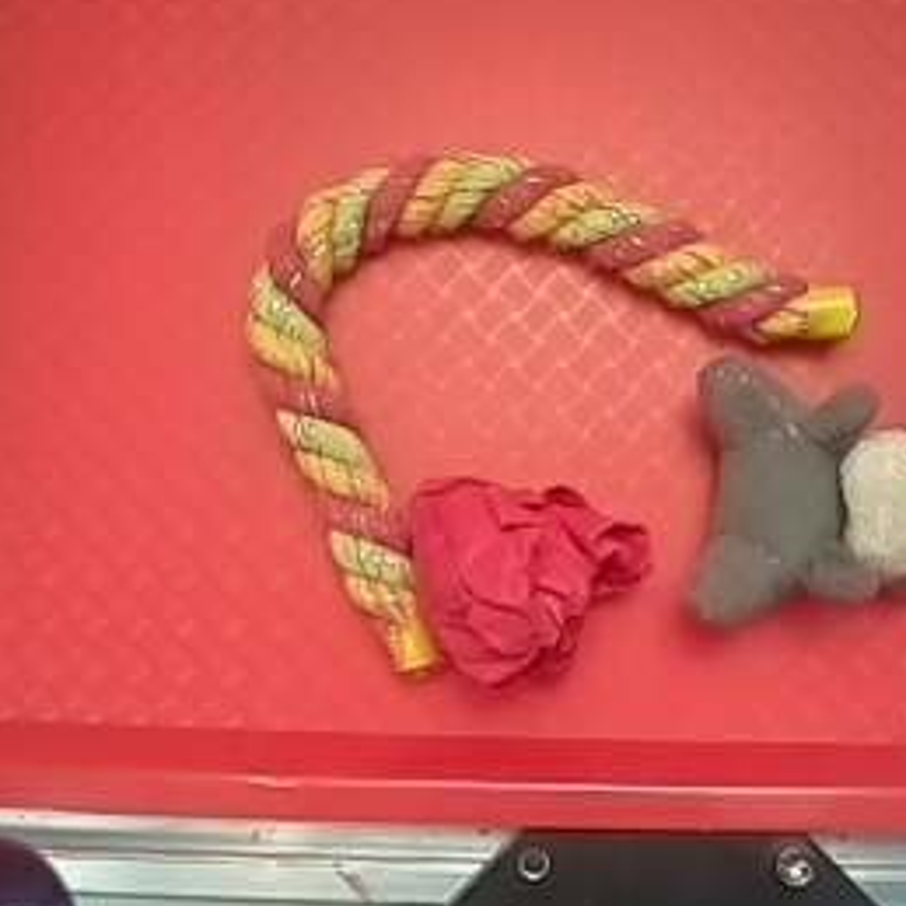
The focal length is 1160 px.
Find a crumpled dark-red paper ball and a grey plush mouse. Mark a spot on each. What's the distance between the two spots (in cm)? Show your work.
Crumpled dark-red paper ball: at (519, 575), depth ≈ 24.1 cm
Grey plush mouse: at (834, 508), depth ≈ 25.6 cm
Difference across the image ≈ 7.1 cm
Depth difference = 25.6 - 24.1 = 1.5 cm
Distance = √(difference across the image² + depth difference²) = √(7.1² + 1.5²) = 7.3 cm
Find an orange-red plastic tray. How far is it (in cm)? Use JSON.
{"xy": [138, 99], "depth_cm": 29.4}
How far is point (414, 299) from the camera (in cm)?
28.8
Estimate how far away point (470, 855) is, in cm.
27.6
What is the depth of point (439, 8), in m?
0.29
